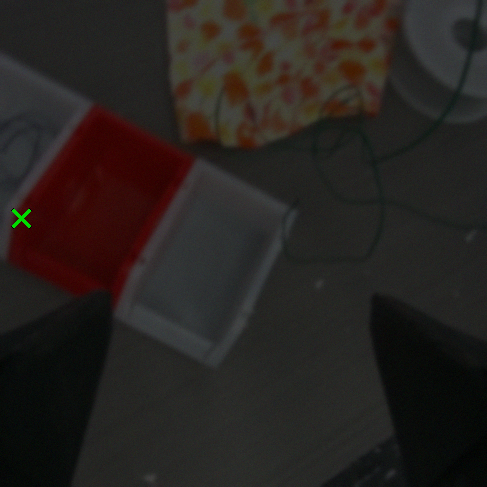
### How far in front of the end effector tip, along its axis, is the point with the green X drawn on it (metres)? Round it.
0.20

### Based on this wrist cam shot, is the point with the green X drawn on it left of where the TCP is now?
yep

